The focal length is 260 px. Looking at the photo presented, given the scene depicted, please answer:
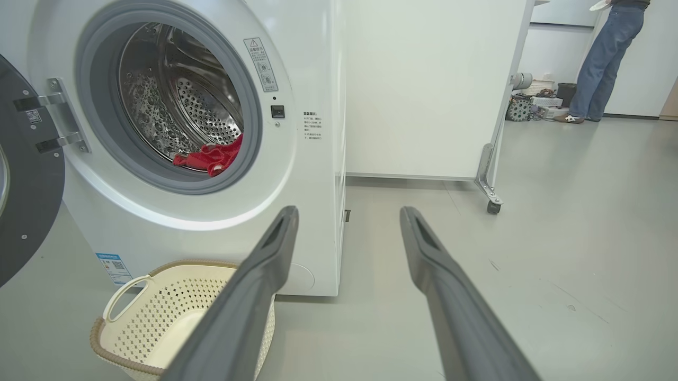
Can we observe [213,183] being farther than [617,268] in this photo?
No

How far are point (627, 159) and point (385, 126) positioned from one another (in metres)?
1.567

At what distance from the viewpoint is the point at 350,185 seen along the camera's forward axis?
1.155 metres

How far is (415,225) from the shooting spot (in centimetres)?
9.2

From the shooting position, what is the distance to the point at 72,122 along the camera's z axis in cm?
44.2

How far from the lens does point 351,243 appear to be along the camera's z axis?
32.27 inches

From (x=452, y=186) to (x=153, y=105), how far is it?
3.667 ft

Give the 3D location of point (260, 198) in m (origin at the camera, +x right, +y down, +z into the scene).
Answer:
(-0.149, 0.020, 0.501)

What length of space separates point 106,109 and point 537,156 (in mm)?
1860

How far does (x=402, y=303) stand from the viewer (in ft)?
2.050

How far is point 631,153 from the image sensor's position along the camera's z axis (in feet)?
5.020

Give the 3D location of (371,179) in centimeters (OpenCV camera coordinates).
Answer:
(15.2, -4.3, 121.5)

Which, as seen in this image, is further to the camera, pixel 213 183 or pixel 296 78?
pixel 213 183

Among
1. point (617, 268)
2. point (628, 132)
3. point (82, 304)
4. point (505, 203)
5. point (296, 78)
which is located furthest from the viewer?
point (628, 132)

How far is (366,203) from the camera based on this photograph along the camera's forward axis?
40.10 inches

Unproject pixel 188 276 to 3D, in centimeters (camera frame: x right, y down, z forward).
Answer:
(-32.6, 19.2, 56.0)

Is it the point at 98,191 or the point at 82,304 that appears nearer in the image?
the point at 98,191

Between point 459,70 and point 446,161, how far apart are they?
1.126ft

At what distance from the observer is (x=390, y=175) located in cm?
111.6

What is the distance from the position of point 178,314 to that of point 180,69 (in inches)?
24.70

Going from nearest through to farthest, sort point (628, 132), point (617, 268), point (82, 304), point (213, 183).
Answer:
1. point (213, 183)
2. point (82, 304)
3. point (617, 268)
4. point (628, 132)

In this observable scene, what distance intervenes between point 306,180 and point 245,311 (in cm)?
40.3

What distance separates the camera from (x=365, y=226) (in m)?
0.895
